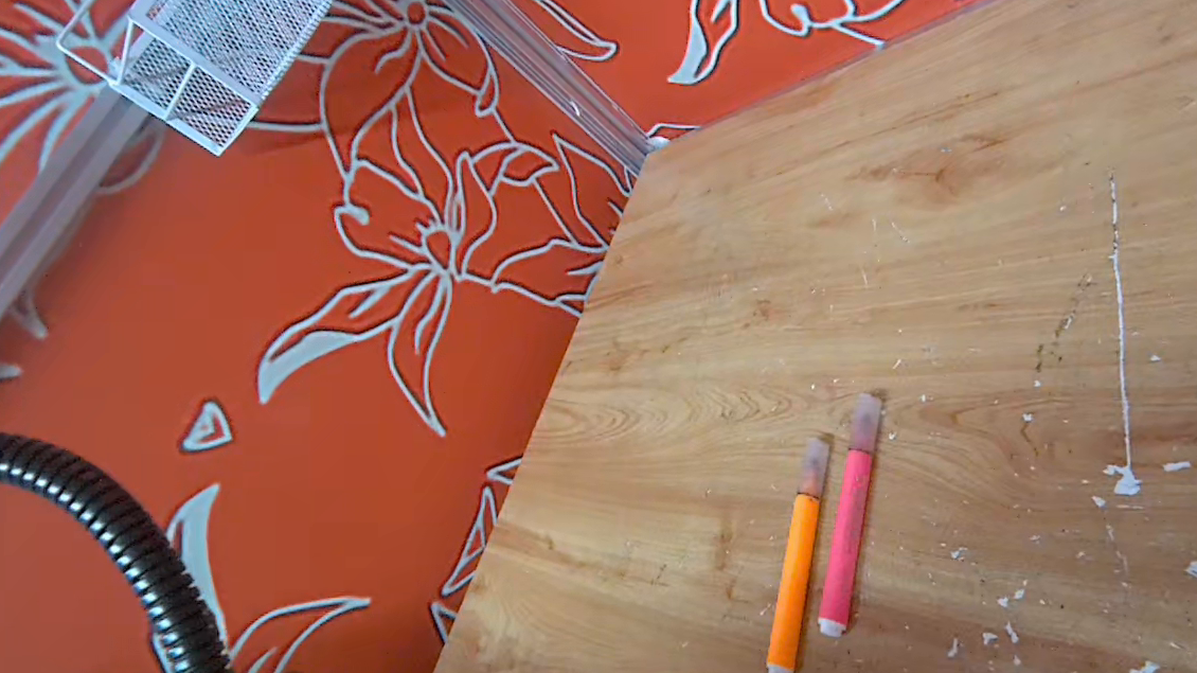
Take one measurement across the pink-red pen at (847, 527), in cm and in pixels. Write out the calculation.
Physical span ≈ 13.6 cm
Edge pixels: (831, 636), (869, 393)
Span in pixels = √((869 - 831)² + (636 - 393)²) = 246 px
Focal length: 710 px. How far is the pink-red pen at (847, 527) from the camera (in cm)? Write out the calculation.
Distance from the camera = focal length × physical span / span in pixels = 710 × 13.6 / 246 = 39.3 cm
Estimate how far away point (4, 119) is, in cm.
52.9
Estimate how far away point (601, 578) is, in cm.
55.7
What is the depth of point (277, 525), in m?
0.629
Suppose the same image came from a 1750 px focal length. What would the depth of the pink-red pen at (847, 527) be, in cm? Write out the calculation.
Distance from the camera = focal length × physical span / span in pixels = 1750 × 13.6 / 246 = 96.7 cm
